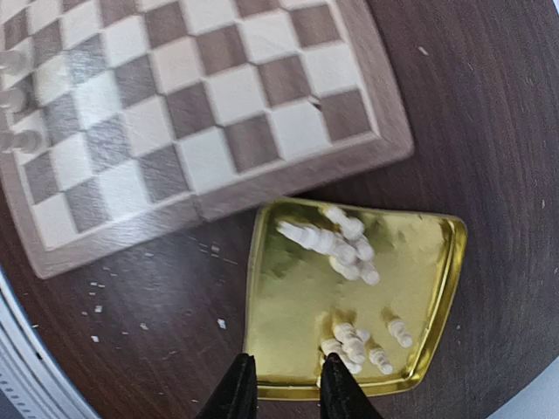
In this image, the depth of the shiny gold tray @ 295,291 is roughly 9 inches.
